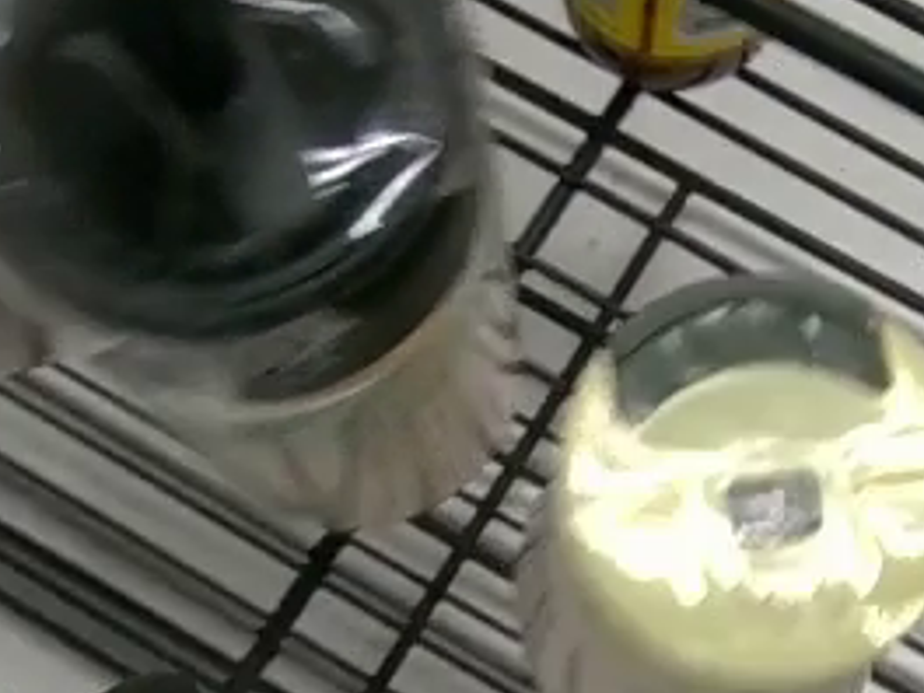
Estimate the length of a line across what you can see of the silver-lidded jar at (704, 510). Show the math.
Actual size: about 4.3 cm
Edge pixels: (565, 441), (919, 618)
Size in pixels = sqrt((919 - 565)^2 + (618 - 441)^2) = 396 px
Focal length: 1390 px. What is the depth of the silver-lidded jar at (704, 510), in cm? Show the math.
Depth = focal length * actual size / size in pixels = 1390 * 4.3 / 396 = 15.1 cm
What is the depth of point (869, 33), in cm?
43.7
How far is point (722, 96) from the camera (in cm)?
43.2
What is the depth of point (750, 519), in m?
0.152
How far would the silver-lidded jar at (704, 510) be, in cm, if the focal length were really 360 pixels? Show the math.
Depth = focal length * actual size / size in pixels = 360 * 4.3 / 396 = 3.9 cm
